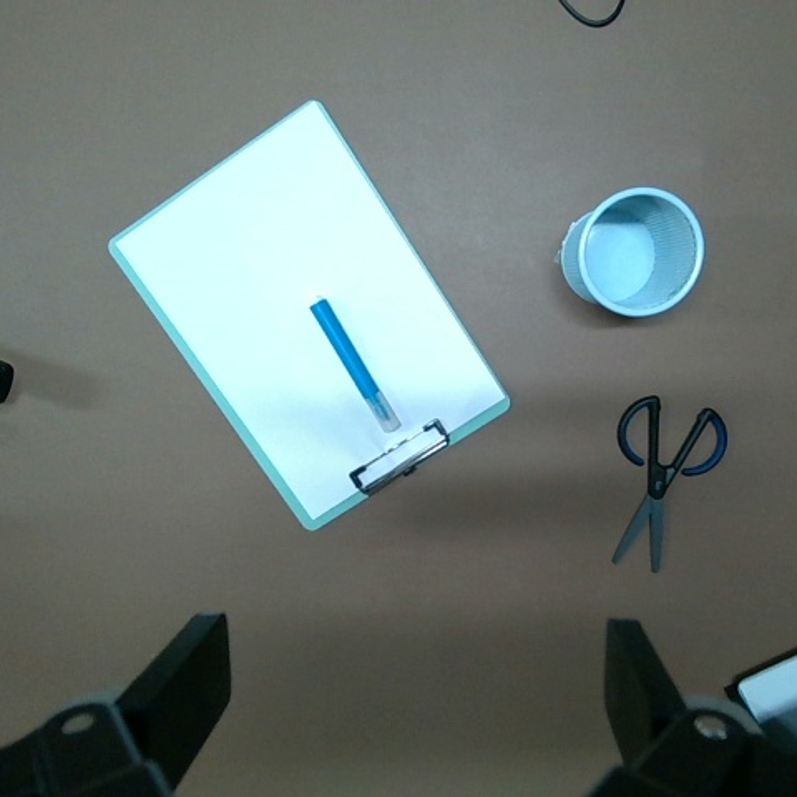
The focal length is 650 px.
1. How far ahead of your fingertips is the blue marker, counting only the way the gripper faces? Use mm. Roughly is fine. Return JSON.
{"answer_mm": 396}
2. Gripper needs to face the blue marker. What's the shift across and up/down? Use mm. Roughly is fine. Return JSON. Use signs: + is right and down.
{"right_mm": -85, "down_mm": -47}
